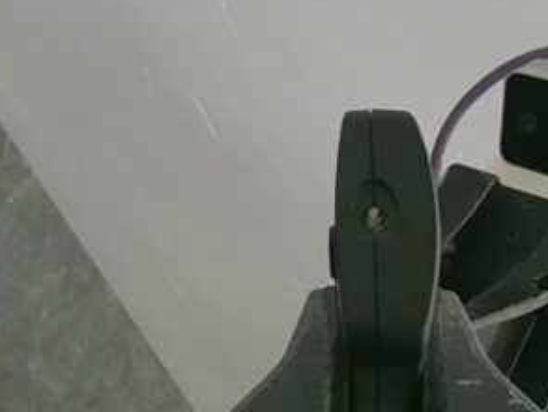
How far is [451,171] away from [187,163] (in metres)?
0.548

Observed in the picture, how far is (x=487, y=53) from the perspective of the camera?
0.767 metres

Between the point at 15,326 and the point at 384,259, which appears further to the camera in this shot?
the point at 15,326

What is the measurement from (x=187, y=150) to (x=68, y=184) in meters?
0.125

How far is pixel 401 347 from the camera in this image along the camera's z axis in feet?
0.375

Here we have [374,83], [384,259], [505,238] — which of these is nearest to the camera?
[384,259]

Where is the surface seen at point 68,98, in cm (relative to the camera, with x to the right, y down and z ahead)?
(-20.0, -10.7, 84.7)

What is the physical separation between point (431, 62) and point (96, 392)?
1.411ft

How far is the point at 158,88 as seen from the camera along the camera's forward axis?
831 mm

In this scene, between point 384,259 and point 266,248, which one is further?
point 266,248

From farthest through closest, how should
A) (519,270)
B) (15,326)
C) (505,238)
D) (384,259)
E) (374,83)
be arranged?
(374,83), (15,326), (505,238), (519,270), (384,259)

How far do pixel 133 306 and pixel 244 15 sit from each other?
315 millimetres

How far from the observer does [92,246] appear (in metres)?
0.857

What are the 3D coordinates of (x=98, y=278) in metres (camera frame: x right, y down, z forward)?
(-0.168, 0.070, 0.826)

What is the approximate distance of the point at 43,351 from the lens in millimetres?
691

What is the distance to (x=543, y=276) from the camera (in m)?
0.262

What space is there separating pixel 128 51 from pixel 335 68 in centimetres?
20.6

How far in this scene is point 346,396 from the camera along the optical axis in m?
0.103

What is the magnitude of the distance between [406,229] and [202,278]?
0.749m

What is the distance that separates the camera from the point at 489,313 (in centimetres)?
24.6

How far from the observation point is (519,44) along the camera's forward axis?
759 millimetres

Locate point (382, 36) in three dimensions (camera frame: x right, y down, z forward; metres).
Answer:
(0.107, -0.165, 0.784)
